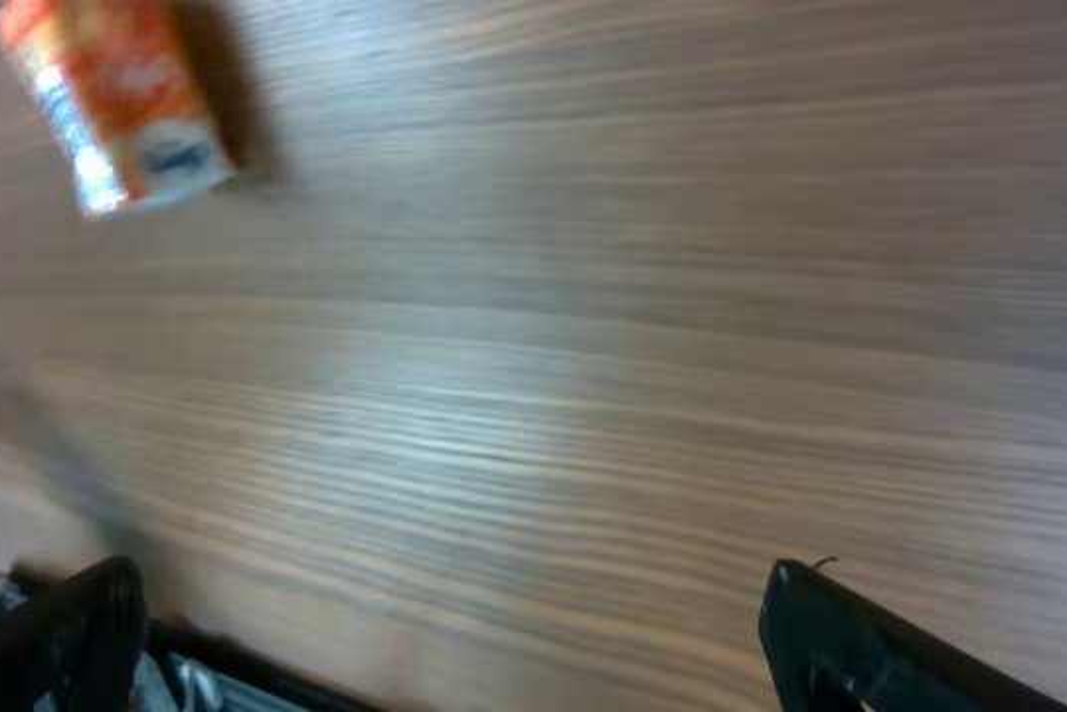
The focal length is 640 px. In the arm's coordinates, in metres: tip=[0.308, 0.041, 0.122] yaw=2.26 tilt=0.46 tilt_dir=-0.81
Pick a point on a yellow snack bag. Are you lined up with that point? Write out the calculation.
Yellow snack bag: pixel (93, 50)
Spot straight below the gripper: (647, 295)
Offset right in the image ≈ -0.188 m
Offset up in the image ≈ 0.069 m
Image right, in the arm's axes = (cos(yaw), sin(yaw)) = (cos(2.26), sin(2.26)) = (-0.636, 0.772)
Image up, in the arm's axes = (-sin(yaw), cos(yaw)) = (-0.772, -0.636)
Move = offset right × image right + offset up × image up = -0.188 × (-0.636, 0.772) + 0.069 × (-0.772, -0.636) = (0.066, -0.189) m
Goal = tip + move = (0.308, 0.041) + (0.066, -0.189) = (0.374, -0.148) m
Length of the move = √(0.066² + (-0.189)²) = 0.200 m
Lined up (within 0.02 m)? 0.200 ≥ 0.02, so no
